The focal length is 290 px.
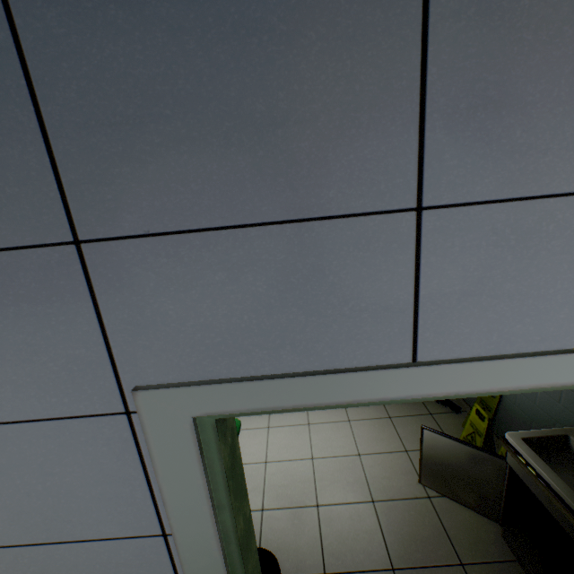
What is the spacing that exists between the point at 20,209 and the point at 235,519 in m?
1.09

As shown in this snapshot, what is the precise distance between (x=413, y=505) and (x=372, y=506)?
36 cm

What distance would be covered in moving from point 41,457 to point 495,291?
4.50 feet

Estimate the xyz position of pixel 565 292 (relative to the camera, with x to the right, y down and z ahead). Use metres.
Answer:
(0.71, 0.01, 0.73)

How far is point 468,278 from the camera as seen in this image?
72 cm

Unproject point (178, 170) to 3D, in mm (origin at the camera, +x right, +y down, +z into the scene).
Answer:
(-245, -261, 644)

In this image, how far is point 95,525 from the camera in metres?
0.94

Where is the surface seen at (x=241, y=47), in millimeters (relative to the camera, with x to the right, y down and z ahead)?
(-92, -483, 580)

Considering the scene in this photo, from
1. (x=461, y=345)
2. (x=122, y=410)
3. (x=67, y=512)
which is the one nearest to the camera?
(x=461, y=345)

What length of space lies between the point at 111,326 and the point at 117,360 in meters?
0.10

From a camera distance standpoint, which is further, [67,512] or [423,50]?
[67,512]

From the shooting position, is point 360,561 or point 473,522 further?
point 473,522

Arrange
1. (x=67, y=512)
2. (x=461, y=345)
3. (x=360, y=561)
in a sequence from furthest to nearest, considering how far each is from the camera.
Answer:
(x=360, y=561), (x=67, y=512), (x=461, y=345)

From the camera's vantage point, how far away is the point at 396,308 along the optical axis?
739 mm

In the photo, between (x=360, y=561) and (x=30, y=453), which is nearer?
(x=30, y=453)

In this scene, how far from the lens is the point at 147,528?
3.12 ft

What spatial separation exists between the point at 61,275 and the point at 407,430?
366 centimetres

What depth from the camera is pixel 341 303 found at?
73 centimetres

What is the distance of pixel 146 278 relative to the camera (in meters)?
0.71

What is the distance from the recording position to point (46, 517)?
3.06 feet

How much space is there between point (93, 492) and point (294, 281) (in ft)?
3.06

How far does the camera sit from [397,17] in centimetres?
57

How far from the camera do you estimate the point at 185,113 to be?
612mm
